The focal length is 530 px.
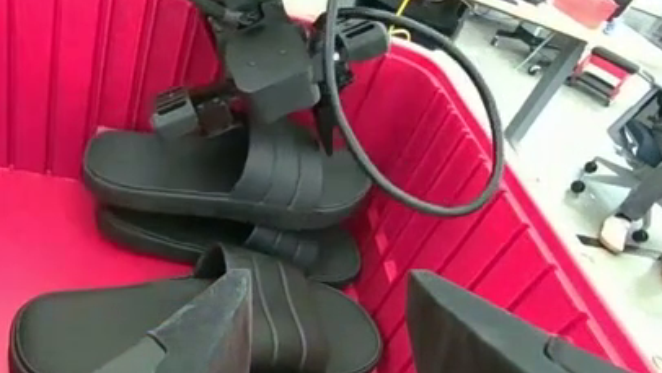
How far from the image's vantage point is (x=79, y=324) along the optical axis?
325 mm

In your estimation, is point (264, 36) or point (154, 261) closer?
point (264, 36)

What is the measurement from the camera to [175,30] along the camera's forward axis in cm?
39.5

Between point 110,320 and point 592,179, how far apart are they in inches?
119.65

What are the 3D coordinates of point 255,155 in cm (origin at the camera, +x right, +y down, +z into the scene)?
(-5.9, -2.4, 40.5)

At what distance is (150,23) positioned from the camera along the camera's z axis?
387mm

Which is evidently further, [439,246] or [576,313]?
[439,246]

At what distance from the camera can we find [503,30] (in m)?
4.610

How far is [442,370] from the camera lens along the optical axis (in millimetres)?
88

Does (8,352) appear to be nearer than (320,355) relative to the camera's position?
Yes

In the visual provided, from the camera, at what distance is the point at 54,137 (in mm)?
429

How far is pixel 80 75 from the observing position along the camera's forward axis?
401 millimetres

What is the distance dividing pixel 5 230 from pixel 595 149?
3.554 m

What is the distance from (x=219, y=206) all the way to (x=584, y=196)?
283.2 cm

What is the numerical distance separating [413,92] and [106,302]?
0.952 feet

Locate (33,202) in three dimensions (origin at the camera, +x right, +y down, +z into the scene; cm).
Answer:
(-25.2, 1.4, 42.2)

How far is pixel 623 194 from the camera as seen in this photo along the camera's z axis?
2962mm

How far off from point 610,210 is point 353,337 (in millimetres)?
2832

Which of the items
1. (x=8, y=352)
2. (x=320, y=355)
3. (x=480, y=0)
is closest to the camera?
(x=8, y=352)

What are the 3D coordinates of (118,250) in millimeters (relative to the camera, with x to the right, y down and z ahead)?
(-176, 53, 420)

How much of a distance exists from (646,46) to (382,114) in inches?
102.35

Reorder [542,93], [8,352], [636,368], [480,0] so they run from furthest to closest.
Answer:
[542,93], [480,0], [8,352], [636,368]

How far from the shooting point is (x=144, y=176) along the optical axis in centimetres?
40.3
